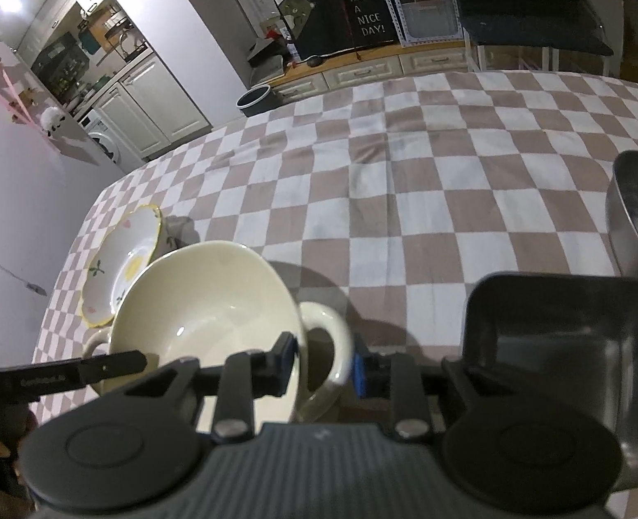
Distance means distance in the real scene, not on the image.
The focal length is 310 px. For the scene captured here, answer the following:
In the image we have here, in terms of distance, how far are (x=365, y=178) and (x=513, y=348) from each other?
0.179 m

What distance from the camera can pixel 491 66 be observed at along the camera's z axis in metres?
1.299

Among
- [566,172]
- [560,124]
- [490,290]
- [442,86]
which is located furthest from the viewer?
[442,86]

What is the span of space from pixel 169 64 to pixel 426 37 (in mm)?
1684

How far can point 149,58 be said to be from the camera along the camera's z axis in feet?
5.202

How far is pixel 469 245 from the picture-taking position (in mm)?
192

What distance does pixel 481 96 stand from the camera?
0.262 m

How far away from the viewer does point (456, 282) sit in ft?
0.599

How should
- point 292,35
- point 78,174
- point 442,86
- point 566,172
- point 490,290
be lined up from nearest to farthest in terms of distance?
point 490,290 < point 566,172 < point 442,86 < point 78,174 < point 292,35

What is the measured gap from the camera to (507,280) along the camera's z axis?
13.5 centimetres

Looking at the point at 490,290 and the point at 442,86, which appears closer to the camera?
the point at 490,290

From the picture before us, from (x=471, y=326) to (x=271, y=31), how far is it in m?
2.418

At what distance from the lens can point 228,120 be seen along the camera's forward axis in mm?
2103

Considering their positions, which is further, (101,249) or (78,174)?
(78,174)

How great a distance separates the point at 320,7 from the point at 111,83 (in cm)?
170.4

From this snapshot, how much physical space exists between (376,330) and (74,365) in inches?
7.52

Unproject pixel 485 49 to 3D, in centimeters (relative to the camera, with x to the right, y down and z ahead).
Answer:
(88.4, -113.2, 116.5)

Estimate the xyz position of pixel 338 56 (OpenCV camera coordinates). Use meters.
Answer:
(0.120, -1.301, 1.652)

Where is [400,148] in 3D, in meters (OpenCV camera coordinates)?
(0.075, -0.102, 0.262)

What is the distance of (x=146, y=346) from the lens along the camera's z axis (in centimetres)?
19.3

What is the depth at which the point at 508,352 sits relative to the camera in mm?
149

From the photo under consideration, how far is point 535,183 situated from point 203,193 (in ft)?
1.140

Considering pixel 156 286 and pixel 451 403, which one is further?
pixel 156 286
